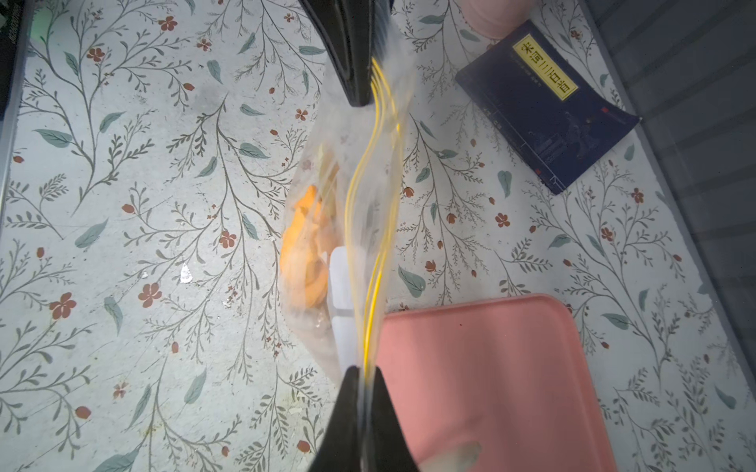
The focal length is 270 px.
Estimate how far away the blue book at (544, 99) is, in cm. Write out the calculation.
Actual size ≈ 17.8 cm
Edges: (496, 45), (598, 159)
Size in pixels = sqrt((598 - 496)^2 + (159 - 45)^2) = 153 px
Distance = focal length * actual size / size in pixels = 270 * 17.8 / 153 = 31.4 cm
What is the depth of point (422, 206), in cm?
28.2
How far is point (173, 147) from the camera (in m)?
0.259
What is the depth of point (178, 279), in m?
0.231
